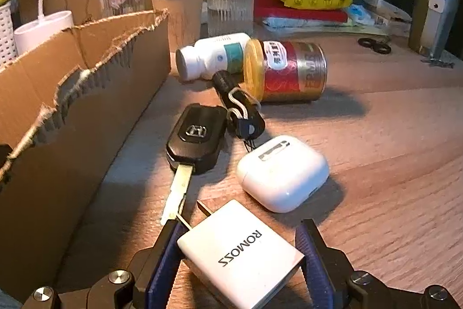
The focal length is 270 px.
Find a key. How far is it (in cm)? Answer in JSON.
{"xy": [194, 140], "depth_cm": 17.6}
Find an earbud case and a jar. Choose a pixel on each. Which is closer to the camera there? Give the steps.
Earbud case: pixel (283, 173), depth ~ 14.9 cm
Jar: pixel (291, 70), depth ~ 20.7 cm
Depths: 14.9 < 20.7
Closer: earbud case
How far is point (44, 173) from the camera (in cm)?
9.8
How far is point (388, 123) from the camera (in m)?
0.227
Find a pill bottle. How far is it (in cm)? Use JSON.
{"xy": [209, 56], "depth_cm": 24.8}
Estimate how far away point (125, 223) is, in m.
0.144
